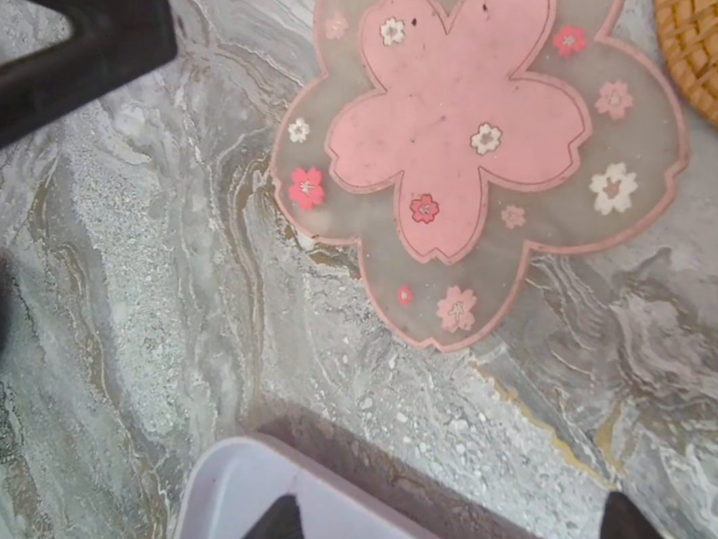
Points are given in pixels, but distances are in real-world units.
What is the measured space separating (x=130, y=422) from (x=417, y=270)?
0.174m

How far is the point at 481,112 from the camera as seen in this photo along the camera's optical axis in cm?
15.5

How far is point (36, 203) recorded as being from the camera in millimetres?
304

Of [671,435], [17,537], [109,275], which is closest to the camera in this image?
[671,435]

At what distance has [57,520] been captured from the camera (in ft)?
0.932

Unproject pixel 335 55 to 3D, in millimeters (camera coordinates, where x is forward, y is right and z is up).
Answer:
(189, -8, 81)

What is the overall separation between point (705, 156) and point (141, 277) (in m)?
0.249

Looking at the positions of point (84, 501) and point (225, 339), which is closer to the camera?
point (225, 339)

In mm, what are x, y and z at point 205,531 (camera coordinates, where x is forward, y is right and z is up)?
(215, -63, -105)

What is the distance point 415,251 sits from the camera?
0.166 metres

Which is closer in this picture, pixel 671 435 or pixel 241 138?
pixel 671 435

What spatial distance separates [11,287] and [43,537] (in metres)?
0.134

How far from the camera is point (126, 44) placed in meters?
0.112

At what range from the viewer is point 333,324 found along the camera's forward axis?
0.614 ft

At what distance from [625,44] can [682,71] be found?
0.020m

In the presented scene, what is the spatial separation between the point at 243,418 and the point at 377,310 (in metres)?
0.083

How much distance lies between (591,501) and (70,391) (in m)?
0.269

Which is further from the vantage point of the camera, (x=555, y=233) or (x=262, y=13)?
(x=262, y=13)

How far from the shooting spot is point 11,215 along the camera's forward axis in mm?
319

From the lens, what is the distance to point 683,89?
116 mm

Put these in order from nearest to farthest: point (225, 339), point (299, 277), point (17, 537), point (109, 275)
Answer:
point (299, 277) → point (225, 339) → point (109, 275) → point (17, 537)

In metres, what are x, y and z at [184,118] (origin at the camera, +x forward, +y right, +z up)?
(0.238, -0.081, 0.068)

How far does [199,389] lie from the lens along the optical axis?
0.228 m
